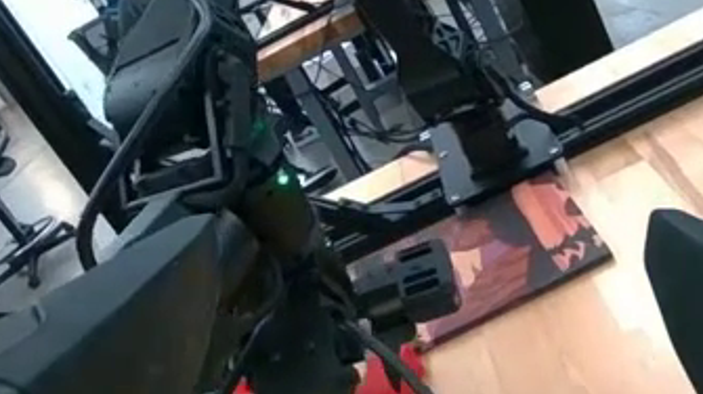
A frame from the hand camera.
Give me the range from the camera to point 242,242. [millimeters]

Roughly 344 millimeters.

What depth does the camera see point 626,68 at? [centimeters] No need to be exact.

The camera is 74 centimeters from point 626,68.

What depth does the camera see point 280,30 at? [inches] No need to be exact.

Looks like 78 inches.

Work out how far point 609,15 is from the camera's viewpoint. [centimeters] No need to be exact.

Around 303 centimeters.

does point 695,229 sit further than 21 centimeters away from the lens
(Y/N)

N

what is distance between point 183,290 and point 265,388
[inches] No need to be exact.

They're about 12 inches apart.

